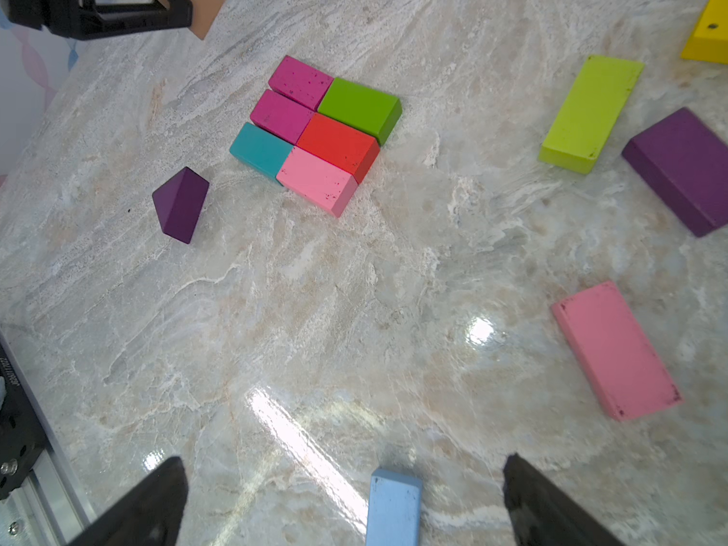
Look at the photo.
The arm brings its fingertips to the green brick at 580,131 by translating the gripper 132 mm right, 80 mm up and 145 mm forward.
Of the purple prism at 702,179 and the pink brick at 634,388, the manipulator's fingertips sit nearer to the pink brick.
